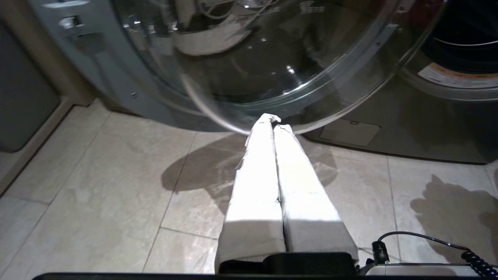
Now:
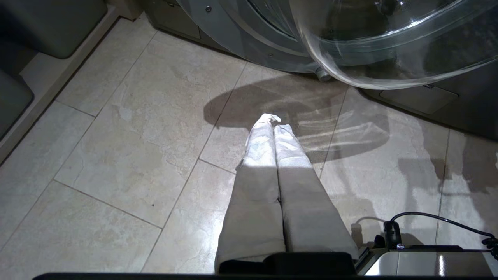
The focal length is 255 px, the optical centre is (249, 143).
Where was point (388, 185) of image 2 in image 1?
[346, 217]
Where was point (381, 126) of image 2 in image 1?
[328, 164]
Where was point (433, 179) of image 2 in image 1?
[384, 204]
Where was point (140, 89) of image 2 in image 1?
[96, 168]
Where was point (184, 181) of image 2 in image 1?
[147, 253]
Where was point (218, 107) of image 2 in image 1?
[175, 173]
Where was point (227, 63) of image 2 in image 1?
[180, 131]
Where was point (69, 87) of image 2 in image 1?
[21, 179]
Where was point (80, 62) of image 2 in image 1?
[33, 152]
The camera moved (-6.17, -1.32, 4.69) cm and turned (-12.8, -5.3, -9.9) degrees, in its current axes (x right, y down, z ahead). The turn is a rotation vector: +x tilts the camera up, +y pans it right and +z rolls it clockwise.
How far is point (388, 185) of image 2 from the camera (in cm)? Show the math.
Same point in image 1: (346, 217)
Lens distortion: small
With the camera's turn undone = (346, 217) rotated by (12.8, 5.3, 9.9) degrees = (359, 177)
Parallax in x = 359 - 388 = -29 px
Pixels from centre = 359 - 249 = 110 px
Depth = (focal length · move right - pixels from centre · move ahead) / parallax = (255 · (-6.17) - 110 · 4.69) / (-29) = (-1573.35 - 515.9) / (-29) = -2089.25 / (-29) = 72.0 cm
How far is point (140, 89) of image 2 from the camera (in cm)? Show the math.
Same point in image 1: (96, 168)
Lens distortion: small
With the camera's turn undone = (96, 168) rotated by (12.8, 5.3, 9.9) degrees = (127, 87)
Parallax in x = 127 - 140 = -13 px
Pixels from centre = 127 - 249 = -122 px
Depth = (focal length · move right - pixels from centre · move ahead) / parallax = (255 · (-6.17) - (-122) · 4.69) / (-13) = (-1573.35 - (-572.18)) / (-13) = -1001.17 / (-13) = 77.0 cm
